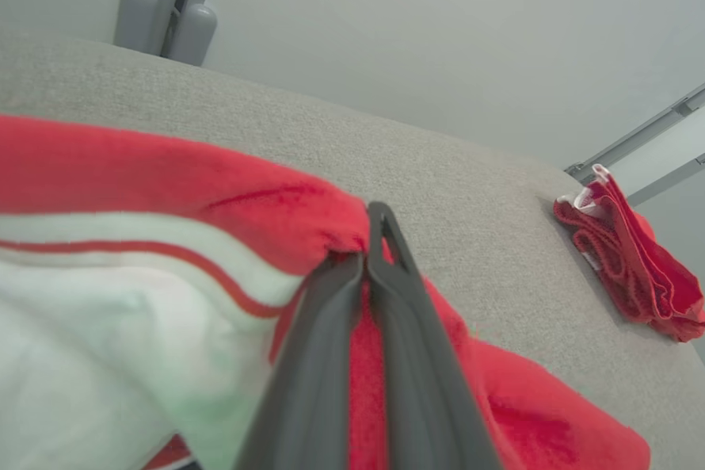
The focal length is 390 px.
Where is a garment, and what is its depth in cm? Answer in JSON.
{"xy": [650, 284], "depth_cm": 33.1}
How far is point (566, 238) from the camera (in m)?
0.399
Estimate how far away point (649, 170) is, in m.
1.050
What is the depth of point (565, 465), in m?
0.171
